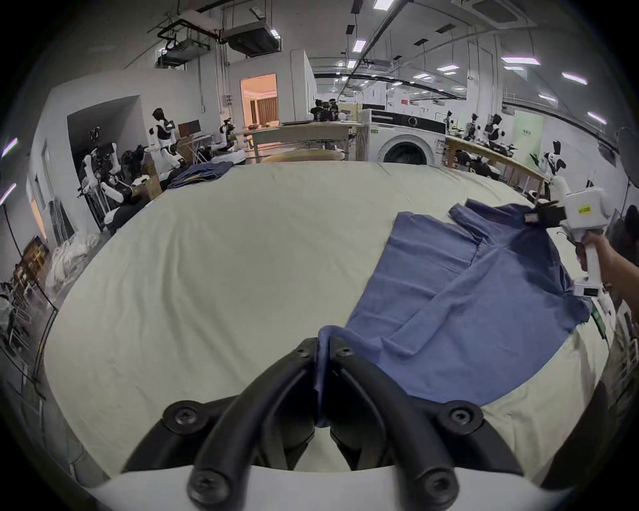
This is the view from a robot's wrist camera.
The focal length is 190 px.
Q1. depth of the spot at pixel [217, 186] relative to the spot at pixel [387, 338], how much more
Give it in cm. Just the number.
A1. 42

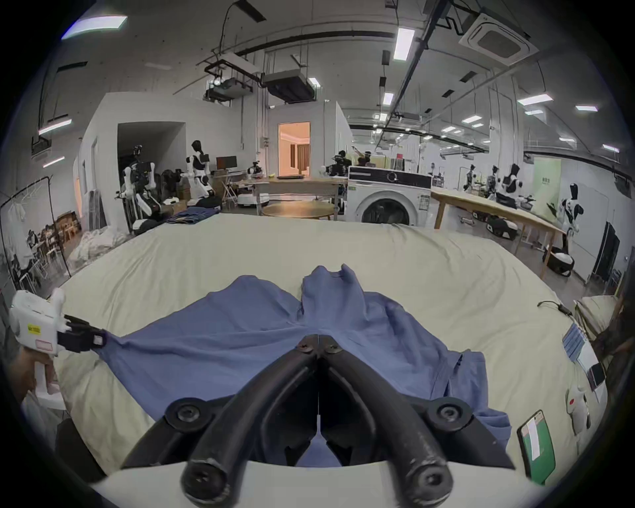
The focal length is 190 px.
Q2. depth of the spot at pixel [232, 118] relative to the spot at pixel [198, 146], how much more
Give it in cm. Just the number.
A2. 178

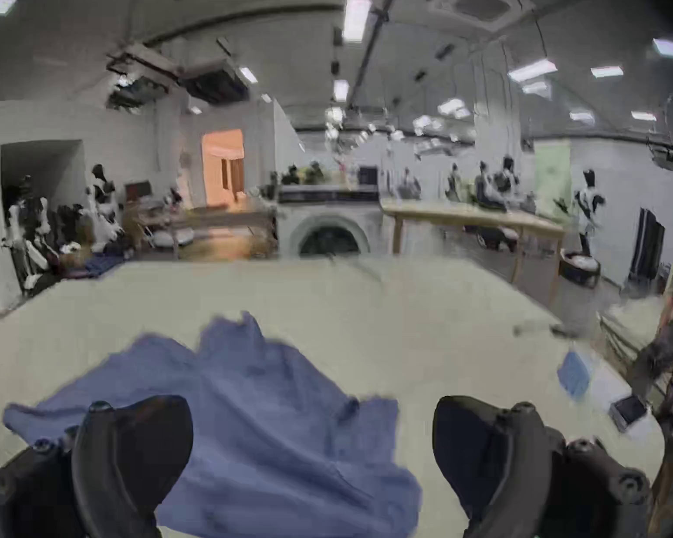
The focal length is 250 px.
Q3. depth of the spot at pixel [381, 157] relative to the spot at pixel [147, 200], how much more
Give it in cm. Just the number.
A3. 296

